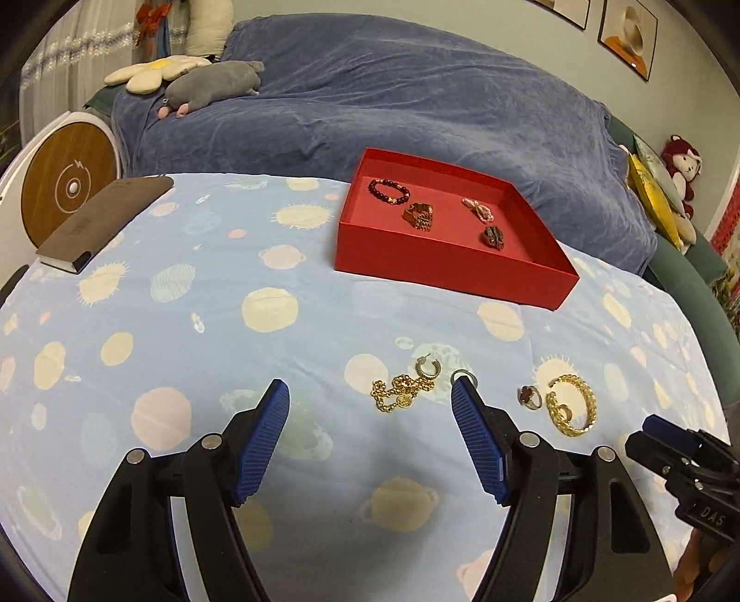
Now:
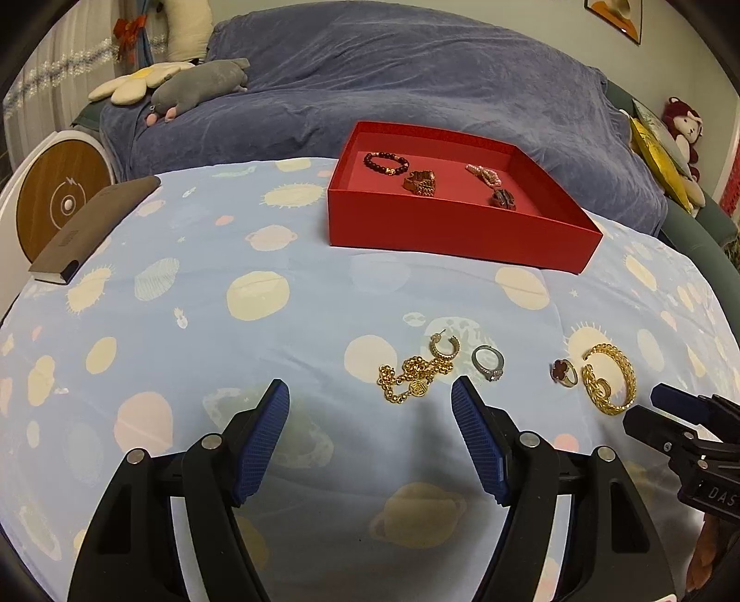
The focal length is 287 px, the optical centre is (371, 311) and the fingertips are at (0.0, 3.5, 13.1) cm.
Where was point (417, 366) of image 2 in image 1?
[404, 383]
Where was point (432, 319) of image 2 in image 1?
[419, 344]
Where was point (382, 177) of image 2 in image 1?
[385, 206]
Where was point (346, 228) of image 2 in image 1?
[351, 257]
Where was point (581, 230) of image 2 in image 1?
[559, 273]
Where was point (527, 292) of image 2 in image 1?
[505, 325]
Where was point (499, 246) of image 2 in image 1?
[484, 283]
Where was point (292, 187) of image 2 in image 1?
[301, 207]
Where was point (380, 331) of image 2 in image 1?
[375, 351]
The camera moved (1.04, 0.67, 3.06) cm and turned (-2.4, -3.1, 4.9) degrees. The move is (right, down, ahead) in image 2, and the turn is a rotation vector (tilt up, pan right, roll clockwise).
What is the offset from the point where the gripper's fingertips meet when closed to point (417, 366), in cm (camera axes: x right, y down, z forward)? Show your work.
Same point in image 1: (404, 383)
Lens distortion: small
Without the rotation = (404, 383) rotated by (2.4, 3.1, -4.9) degrees = (425, 367)
Disparity in x = 425 - 417 = 8 px, too small to triangulate
Depth by eye: about 15.6 cm
Right of the camera = (x - centre x) * depth / focal length = (417 - 371) * 15.6 / 287 = 2.5 cm
Down from the camera = (y - centre y) * depth / focal length = (366 - 311) * 15.6 / 287 = 3.0 cm
Offset = (right, down, depth) - fingertips = (2.5, 3.0, 15.6) - (0.0, 3.5, 13.1) = (2.5, -0.5, 2.5) cm
Would closing now pinch that exact spot? no
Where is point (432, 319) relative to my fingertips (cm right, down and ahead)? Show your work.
Same point in image 1: (419, 344)
Lens distortion: small
Without the rotation = (419, 344) rotated by (2.4, 3.1, -4.9) degrees = (437, 327)
Disparity in y = 327 - 319 = 8 px, too small to triangulate
Depth by eye: about 17.9 cm
Right of the camera = (x - centre x) * depth / focal length = (432 - 371) * 17.9 / 287 = 3.8 cm
Down from the camera = (y - centre y) * depth / focal length = (319 - 311) * 17.9 / 287 = 0.5 cm
Offset = (right, down, depth) - fingertips = (3.8, 0.5, 17.9) - (0.0, 3.5, 13.1) = (3.8, -3.0, 4.8) cm
Would closing now pinch that exact spot? no
